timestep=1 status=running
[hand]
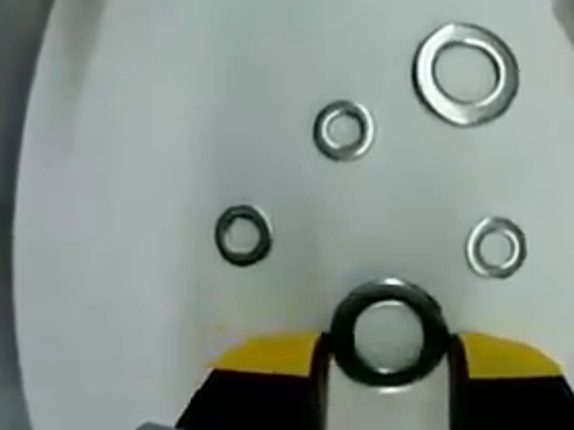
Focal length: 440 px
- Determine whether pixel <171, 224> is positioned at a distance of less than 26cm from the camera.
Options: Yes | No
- Yes
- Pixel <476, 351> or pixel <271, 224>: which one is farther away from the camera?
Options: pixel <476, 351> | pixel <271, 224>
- pixel <271, 224>
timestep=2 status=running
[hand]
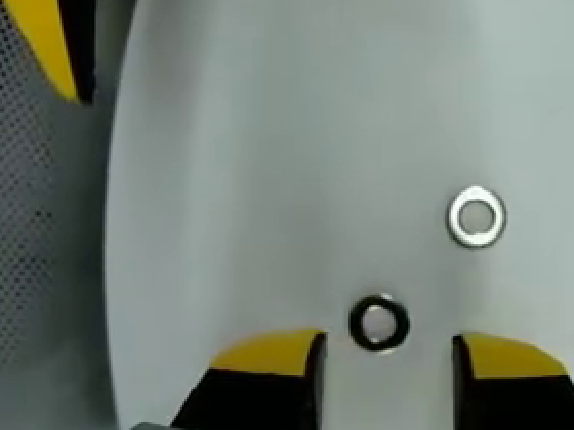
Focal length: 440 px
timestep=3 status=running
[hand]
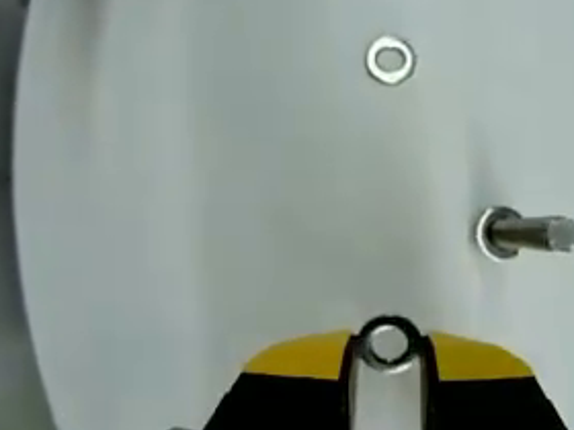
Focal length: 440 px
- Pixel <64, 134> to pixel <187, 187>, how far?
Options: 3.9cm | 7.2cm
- 7.2cm
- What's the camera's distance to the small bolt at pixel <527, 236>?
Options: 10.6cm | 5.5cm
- 10.6cm
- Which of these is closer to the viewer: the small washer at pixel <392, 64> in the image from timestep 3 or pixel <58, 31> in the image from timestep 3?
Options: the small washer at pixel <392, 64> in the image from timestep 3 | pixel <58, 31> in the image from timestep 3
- the small washer at pixel <392, 64> in the image from timestep 3
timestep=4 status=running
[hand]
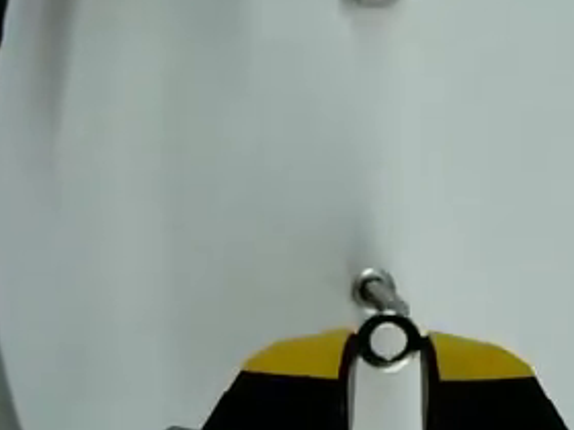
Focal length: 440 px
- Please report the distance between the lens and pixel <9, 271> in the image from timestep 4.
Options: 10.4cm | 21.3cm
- 21.3cm
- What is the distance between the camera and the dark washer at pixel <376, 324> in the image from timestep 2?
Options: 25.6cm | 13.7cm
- 13.7cm
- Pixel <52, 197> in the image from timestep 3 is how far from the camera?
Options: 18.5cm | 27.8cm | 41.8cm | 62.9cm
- 18.5cm
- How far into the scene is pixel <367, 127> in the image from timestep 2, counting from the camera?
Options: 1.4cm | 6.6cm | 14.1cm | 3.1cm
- 14.1cm
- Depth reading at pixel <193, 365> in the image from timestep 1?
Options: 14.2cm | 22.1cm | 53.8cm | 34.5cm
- 14.2cm
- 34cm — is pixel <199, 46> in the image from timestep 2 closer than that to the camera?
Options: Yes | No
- Yes
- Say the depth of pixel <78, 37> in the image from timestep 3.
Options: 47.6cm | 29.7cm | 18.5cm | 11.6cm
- 18.5cm
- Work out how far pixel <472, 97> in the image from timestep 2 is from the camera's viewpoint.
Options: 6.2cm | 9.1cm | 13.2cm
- 13.2cm
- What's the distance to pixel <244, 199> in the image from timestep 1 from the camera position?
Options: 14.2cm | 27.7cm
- 14.2cm
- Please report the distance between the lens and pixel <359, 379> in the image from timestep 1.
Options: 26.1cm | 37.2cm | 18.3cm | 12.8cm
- 12.8cm
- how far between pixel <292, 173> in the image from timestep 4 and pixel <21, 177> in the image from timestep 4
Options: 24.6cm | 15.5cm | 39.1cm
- 15.5cm
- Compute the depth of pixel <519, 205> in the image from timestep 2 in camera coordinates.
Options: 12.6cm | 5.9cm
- 12.6cm
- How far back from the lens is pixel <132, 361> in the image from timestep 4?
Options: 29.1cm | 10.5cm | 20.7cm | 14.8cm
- 20.7cm
